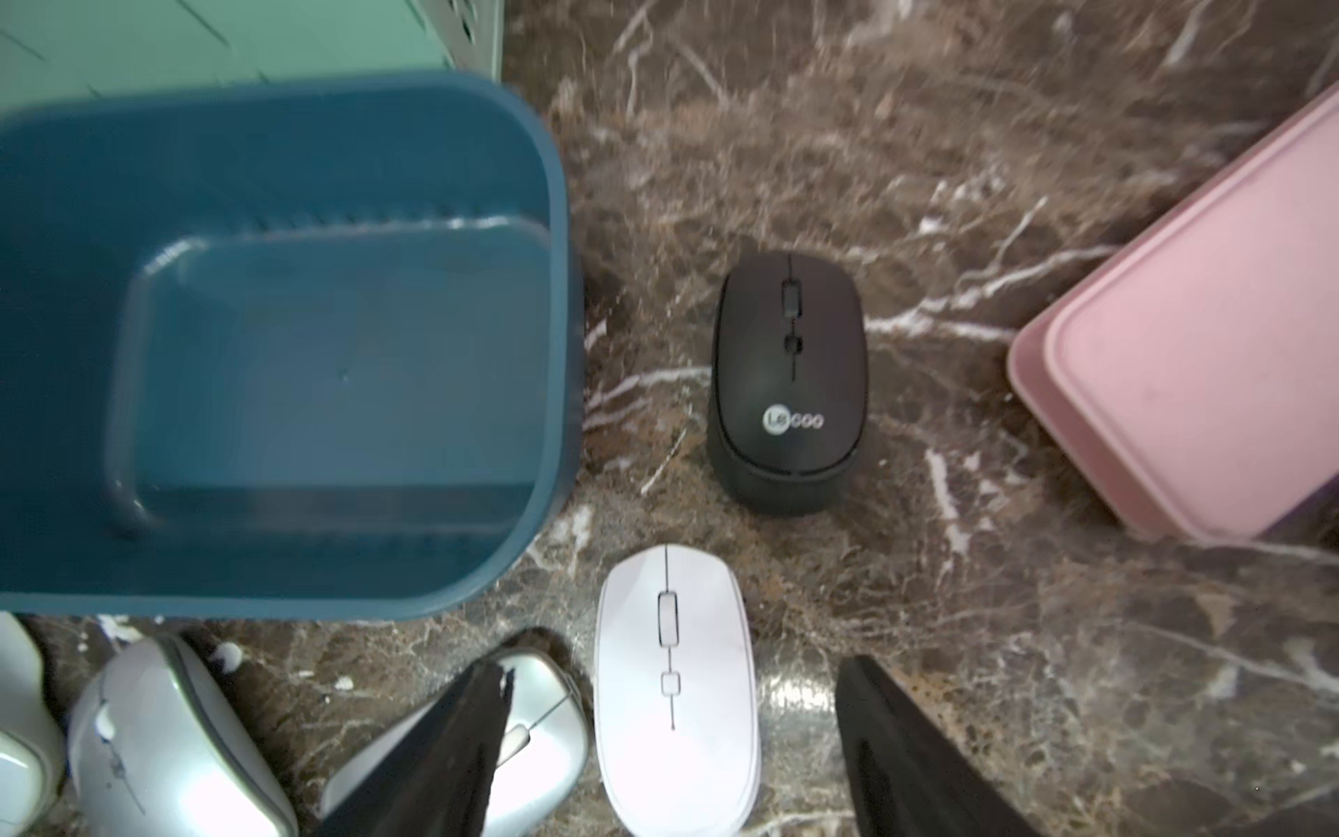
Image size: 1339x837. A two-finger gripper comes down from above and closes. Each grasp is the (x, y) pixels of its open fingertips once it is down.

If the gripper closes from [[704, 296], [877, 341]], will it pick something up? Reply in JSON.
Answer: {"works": true}

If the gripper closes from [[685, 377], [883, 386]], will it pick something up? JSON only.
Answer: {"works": true}

